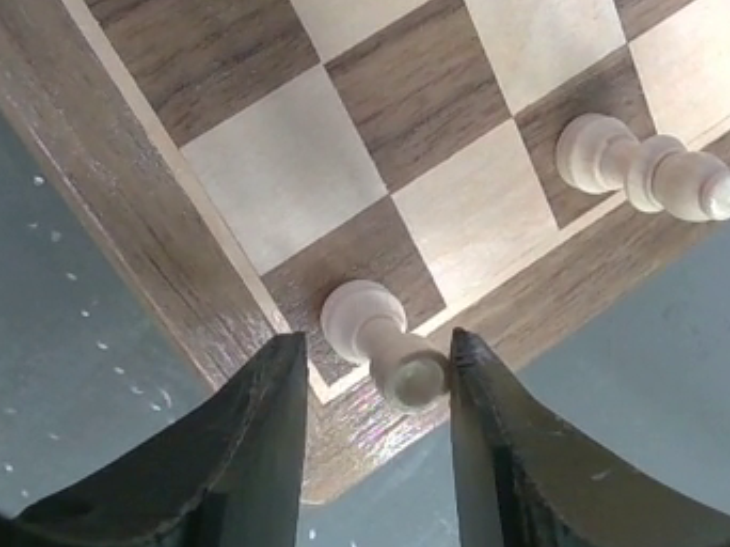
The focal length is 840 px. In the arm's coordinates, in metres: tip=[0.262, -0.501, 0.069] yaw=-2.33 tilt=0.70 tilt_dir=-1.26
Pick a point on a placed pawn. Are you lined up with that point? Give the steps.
Placed pawn: at (361, 315)
Going straight down, the gripper lands at: (374, 354)
Error right in the image ≈ 0.004 m
Error up in the image ≈ 0.002 m
Image right, in the arm's axes = (cos(yaw), sin(yaw)) = (cos(-2.33), sin(-2.33)) = (-0.688, -0.725)
Image up, in the arm's axes = (-sin(yaw), cos(yaw)) = (0.725, -0.688)
Move = error right * image right + error up * image up = 0.004 * (-0.688, -0.725) + 0.002 * (0.725, -0.688) = (-0.001, -0.004) m
New position = tip + move = (0.262, -0.501) + (-0.001, -0.004) = (0.261, -0.505) m
Distance to move = sqrt((-0.001)^2 + (-0.004)^2) = 0.004 m
Lined up (within 0.02 m)? 0.004 < 0.02, so yes
